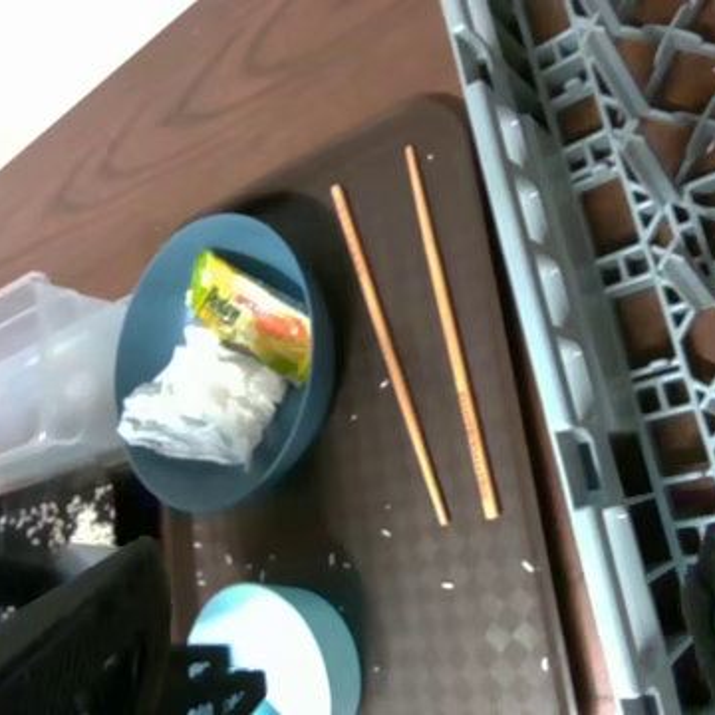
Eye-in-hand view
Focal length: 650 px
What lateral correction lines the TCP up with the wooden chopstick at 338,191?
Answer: Roughly 0.058 m left.
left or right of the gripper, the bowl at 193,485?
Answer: For the bowl at 193,485, it's left.
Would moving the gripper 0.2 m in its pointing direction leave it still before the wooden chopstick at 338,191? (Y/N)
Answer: Y
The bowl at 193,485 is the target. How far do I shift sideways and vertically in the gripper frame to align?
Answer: You'd move 0.159 m left and 0.198 m down.
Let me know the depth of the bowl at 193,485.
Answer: It's about 0.449 m away.
